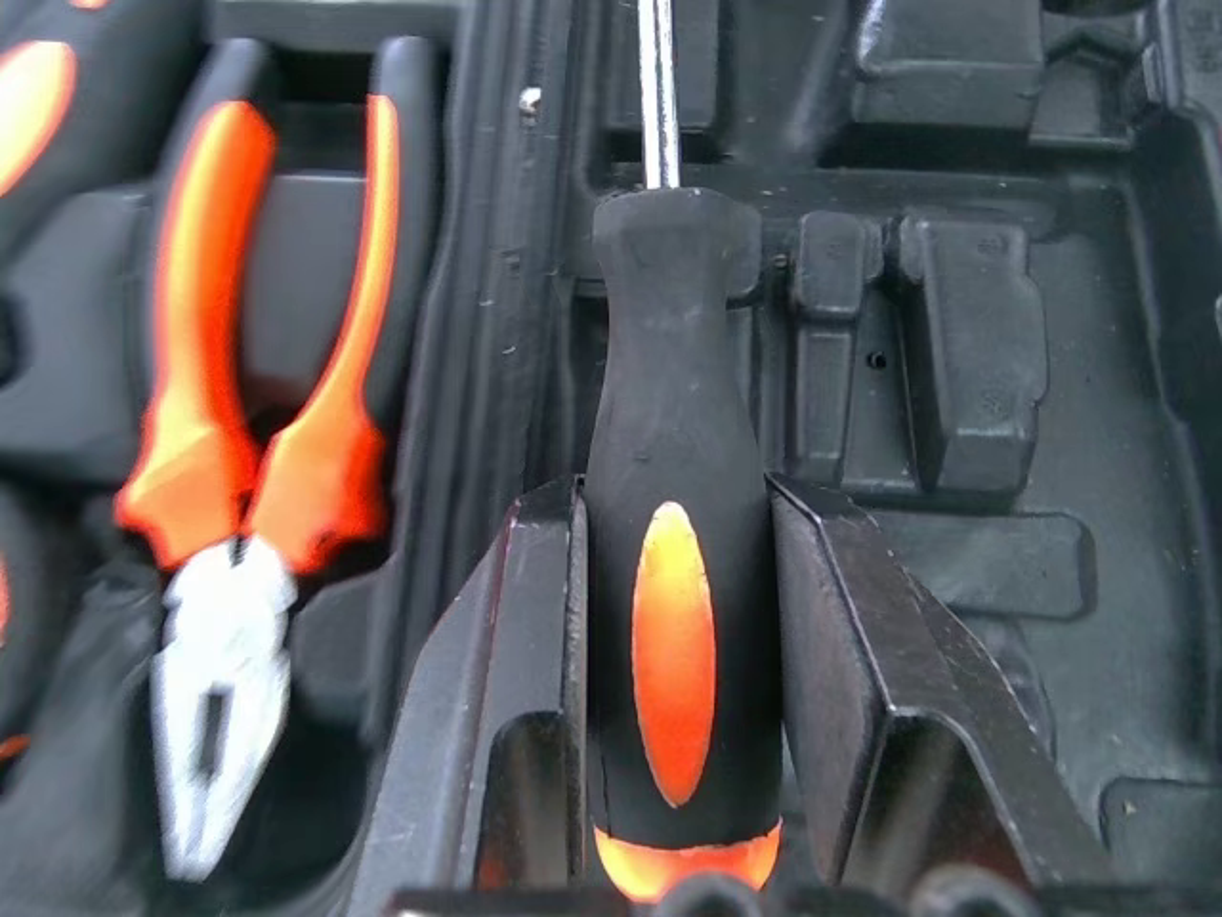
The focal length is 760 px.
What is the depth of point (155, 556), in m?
0.127
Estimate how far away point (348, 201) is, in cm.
14.3
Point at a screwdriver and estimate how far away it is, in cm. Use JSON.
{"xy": [684, 644], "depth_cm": 7.6}
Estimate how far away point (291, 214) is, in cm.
14.3
